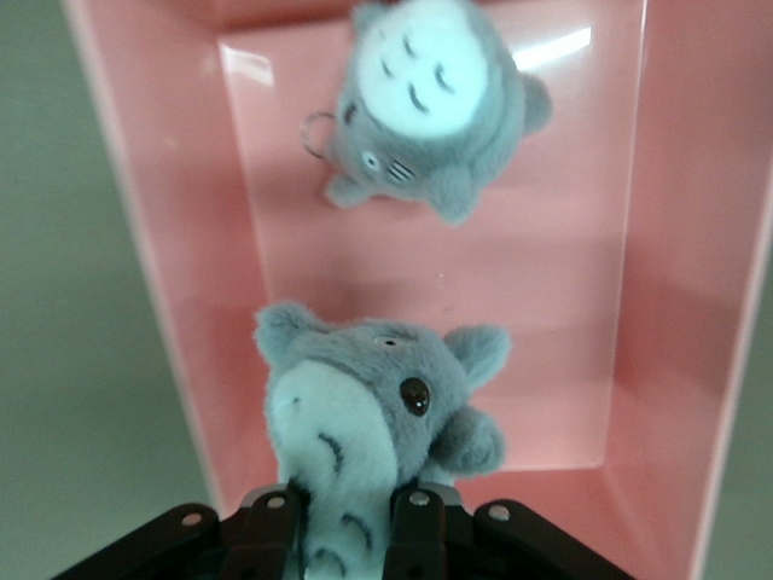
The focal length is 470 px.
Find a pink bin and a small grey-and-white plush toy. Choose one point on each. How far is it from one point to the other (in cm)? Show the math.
Pink bin: at (616, 247), depth ≈ 27.1 cm
Small grey-and-white plush toy: at (368, 413), depth ≈ 12.4 cm
Gap across the image ≈ 14.9 cm
Depth gap = 27.1 - 12.4 = 14.7 cm
Total distance = √(gap across the image² + depth gap²) = √(14.9² + 14.7²) = 20.9 cm
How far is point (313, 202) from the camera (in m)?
0.28
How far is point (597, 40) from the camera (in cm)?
23.3
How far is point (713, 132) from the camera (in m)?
0.19
